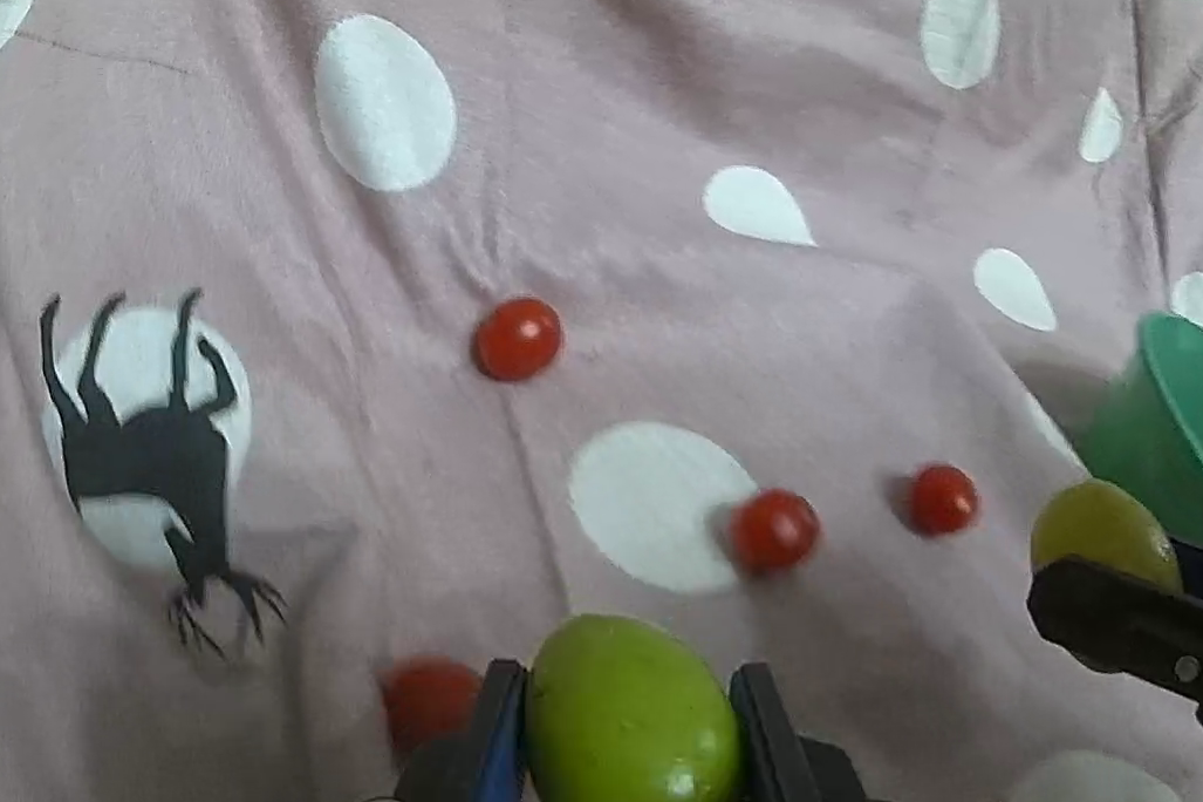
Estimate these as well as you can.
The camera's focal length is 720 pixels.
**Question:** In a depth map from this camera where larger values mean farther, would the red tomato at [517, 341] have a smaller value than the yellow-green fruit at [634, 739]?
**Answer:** no

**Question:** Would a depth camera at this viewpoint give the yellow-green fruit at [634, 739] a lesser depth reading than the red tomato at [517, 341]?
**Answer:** yes

